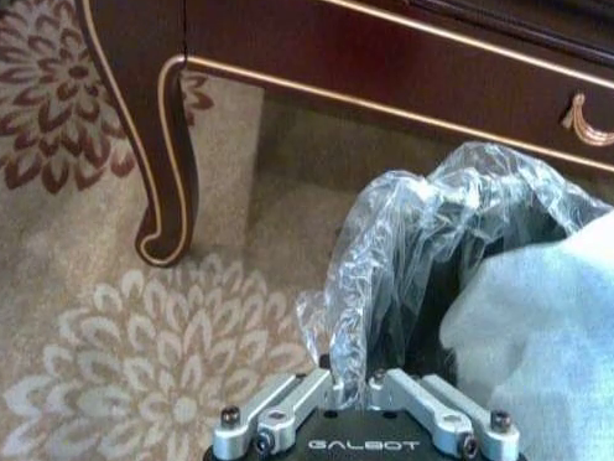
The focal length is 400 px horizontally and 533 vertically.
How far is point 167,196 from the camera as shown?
61.9cm

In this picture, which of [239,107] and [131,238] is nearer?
[131,238]

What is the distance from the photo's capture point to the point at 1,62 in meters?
0.90

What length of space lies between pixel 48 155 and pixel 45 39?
309mm

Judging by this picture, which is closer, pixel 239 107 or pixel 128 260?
pixel 128 260

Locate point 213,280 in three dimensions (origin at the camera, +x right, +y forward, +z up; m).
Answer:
(-0.163, 0.715, -0.065)

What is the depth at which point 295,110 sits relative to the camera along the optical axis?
3.368 ft

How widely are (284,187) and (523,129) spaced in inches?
19.02

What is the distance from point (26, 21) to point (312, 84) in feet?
2.82

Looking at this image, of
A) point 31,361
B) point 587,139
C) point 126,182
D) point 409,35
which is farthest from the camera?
point 126,182

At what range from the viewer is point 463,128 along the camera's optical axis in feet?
1.76

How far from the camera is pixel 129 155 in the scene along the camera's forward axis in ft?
2.73

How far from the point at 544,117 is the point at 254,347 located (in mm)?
502

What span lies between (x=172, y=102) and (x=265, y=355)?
32.2 cm

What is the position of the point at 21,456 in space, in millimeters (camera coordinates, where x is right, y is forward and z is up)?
(-362, 531, -216)

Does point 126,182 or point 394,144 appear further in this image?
point 394,144

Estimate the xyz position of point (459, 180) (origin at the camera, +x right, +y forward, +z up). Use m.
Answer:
(0.083, 0.214, 0.021)

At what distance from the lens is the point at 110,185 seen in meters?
0.79

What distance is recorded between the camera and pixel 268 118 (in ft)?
3.23

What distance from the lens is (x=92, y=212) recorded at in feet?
2.45

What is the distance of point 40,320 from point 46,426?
0.13 metres

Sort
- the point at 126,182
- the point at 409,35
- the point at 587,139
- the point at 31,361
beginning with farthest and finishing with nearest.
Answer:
the point at 126,182
the point at 31,361
the point at 587,139
the point at 409,35

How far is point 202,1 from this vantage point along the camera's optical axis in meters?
0.46
